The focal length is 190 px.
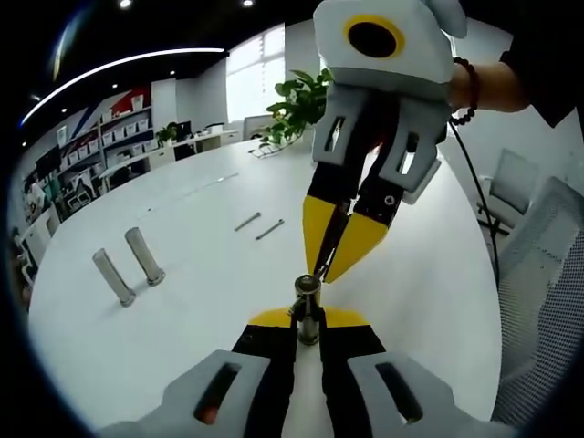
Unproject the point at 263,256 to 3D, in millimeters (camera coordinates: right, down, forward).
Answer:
(-45, 38, 207)

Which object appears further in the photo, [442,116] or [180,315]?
[180,315]

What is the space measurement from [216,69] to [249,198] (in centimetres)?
507.3

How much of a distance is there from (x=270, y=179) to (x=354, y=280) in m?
0.325

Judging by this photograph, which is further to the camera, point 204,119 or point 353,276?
point 204,119

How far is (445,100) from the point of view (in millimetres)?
71

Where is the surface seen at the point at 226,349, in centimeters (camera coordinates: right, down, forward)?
(-5.8, 9.5, 11.3)

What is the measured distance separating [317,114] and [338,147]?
64.7 centimetres

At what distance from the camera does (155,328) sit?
0.380 ft

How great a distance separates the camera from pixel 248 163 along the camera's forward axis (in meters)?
0.579

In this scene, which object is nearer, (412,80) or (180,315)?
(412,80)

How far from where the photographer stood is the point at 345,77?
0.094m

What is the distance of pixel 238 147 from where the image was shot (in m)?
0.935

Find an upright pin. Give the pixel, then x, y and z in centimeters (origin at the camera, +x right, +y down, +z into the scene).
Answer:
(307, 296), at (0.2, 3.7, 9.3)

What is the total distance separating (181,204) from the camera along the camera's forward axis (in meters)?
0.334

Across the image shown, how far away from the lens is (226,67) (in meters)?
3.044

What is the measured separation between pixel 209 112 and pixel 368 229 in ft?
17.511

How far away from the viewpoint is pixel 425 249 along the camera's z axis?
8.19 inches
